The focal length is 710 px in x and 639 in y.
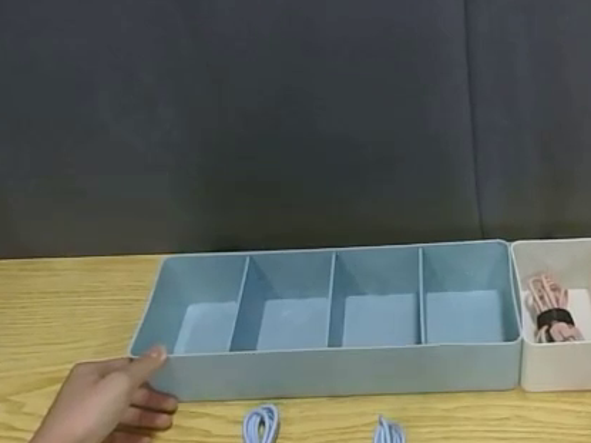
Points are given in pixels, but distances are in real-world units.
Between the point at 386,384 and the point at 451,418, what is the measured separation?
0.056 m

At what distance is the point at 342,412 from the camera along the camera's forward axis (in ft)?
1.768

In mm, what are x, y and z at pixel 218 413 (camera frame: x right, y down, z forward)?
(-59, 164, 563)

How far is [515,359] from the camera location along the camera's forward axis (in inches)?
20.07

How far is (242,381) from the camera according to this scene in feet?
1.818

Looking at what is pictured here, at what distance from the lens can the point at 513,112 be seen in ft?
1.816

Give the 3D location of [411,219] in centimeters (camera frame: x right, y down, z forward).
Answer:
(10.6, -0.2, 64.8)

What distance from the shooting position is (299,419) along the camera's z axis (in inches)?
21.29

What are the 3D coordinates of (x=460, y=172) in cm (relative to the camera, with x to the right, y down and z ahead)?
(14.2, -4.7, 60.5)

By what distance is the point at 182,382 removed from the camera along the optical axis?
0.560 meters

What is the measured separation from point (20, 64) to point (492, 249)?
401 mm

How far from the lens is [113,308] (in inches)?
26.55

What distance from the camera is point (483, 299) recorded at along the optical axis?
0.595 m

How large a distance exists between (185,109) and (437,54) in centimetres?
20.7

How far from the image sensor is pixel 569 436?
1.583ft

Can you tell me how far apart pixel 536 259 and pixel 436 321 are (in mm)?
102
